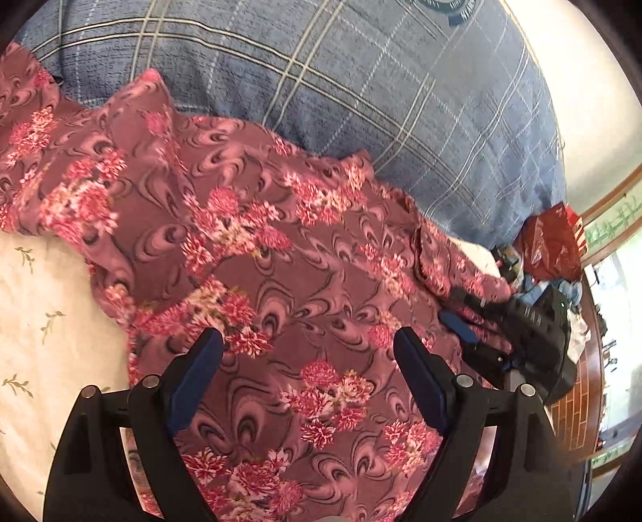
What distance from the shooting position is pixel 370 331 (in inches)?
7.85

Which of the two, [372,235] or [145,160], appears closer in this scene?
[145,160]

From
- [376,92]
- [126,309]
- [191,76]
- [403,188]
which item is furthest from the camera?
[403,188]

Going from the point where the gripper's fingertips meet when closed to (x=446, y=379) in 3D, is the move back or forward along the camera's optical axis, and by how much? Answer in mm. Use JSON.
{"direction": "back", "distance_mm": 59}

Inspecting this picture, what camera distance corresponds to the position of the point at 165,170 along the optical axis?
140 millimetres

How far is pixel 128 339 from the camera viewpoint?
0.11 metres

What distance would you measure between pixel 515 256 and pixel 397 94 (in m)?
0.62

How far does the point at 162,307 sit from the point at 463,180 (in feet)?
1.47

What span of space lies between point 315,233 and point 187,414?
0.18 m

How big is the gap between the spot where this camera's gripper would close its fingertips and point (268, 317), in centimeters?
4.3

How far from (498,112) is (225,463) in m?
0.53

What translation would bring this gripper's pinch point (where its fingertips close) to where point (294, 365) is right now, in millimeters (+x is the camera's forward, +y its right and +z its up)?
(25, -11, -32)

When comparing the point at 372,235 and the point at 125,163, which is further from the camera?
the point at 372,235

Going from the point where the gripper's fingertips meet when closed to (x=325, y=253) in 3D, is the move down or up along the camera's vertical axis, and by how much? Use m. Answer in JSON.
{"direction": "up", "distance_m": 0.044}

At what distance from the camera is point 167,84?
15.6 cm

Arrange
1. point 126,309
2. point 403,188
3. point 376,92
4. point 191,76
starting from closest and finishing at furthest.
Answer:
point 126,309, point 191,76, point 376,92, point 403,188

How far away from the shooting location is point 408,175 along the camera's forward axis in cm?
32.3

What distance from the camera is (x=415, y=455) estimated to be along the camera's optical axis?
0.541 feet

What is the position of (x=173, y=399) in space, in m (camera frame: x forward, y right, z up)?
(0.061, -0.043, -0.043)

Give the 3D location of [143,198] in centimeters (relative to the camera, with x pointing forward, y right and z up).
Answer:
(12.2, -10.2, 4.0)

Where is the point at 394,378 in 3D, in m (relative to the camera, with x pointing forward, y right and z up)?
(0.188, 0.071, -0.099)

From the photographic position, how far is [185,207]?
0.520 ft

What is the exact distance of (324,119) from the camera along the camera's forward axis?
23.3cm

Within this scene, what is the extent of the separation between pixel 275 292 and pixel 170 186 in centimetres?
10.7

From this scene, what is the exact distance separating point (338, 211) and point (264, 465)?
0.23 metres

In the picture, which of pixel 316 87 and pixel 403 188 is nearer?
pixel 316 87

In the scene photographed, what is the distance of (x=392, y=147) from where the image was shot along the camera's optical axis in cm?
28.2
